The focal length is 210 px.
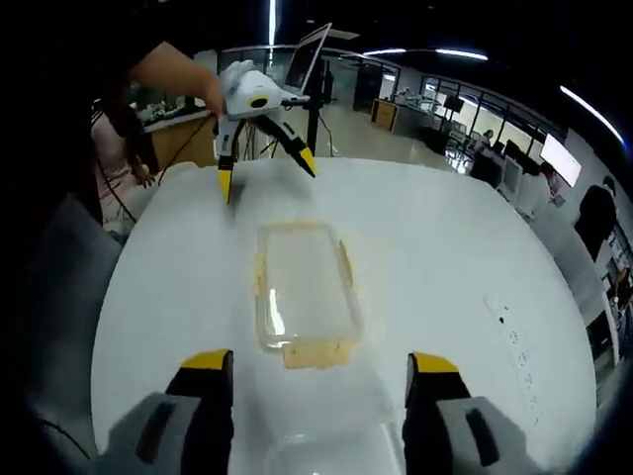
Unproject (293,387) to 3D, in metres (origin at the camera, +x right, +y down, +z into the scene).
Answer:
(-0.022, 0.122, 0.160)

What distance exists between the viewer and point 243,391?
0.493ft

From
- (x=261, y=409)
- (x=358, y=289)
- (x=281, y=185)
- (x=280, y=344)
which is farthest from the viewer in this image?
(x=281, y=185)

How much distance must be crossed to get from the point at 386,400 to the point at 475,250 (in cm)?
32.4

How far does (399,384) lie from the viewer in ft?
0.546

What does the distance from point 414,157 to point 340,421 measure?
356.2cm

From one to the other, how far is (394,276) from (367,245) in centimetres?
6.0

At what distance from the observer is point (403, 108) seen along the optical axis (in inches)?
132.99

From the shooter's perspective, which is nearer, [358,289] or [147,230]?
[358,289]

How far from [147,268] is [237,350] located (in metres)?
0.182

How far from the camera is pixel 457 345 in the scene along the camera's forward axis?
194 millimetres

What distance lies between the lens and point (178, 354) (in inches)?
6.27

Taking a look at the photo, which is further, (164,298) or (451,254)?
(451,254)

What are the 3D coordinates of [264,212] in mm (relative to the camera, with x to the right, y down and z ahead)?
(-85, -65, 320)

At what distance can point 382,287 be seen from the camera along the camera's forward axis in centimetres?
24.6

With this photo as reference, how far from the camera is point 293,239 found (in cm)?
28.2

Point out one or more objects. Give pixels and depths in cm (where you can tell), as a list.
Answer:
- stand [314,115]: 62.6 cm
- socket strip [515,346]

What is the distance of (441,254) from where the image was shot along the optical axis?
0.298m
